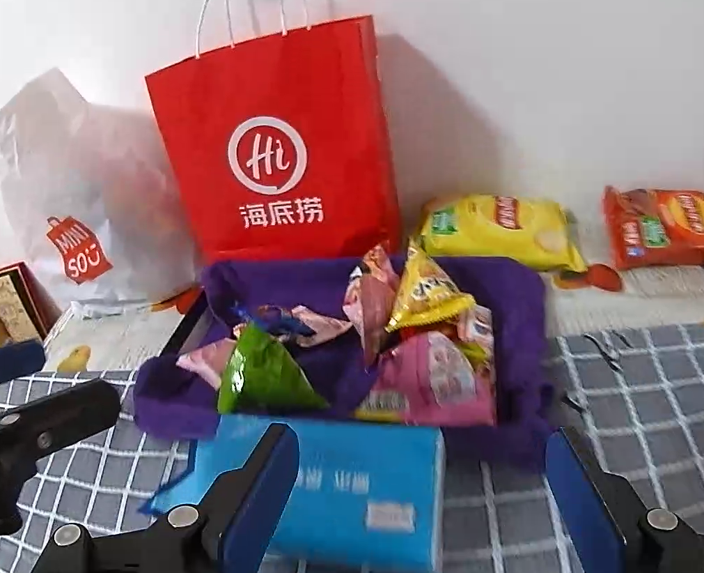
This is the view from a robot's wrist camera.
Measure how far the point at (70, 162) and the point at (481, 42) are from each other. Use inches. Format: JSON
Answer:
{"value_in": 18.2}
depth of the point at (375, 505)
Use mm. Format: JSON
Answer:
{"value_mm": 212}
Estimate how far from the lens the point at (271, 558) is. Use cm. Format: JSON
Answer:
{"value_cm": 24.5}
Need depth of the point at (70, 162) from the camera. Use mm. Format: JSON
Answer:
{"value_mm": 378}
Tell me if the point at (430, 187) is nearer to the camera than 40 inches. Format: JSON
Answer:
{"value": true}
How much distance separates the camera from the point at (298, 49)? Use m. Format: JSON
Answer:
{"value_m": 0.334}
